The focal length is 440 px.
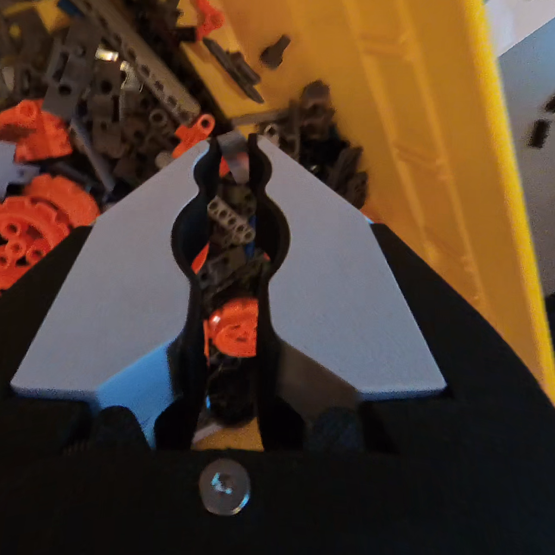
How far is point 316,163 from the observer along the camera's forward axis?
0.679 ft

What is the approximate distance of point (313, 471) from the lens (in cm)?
5.8

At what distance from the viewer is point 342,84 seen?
17.7 cm

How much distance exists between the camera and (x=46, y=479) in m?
0.055

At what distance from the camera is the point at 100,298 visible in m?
0.079

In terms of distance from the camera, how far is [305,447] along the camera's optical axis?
0.064 m

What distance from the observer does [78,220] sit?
16.8 cm

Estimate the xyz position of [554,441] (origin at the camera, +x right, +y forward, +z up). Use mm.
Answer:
(36, 68, -20)

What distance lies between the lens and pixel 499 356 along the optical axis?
7.6cm

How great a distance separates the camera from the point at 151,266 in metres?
0.085
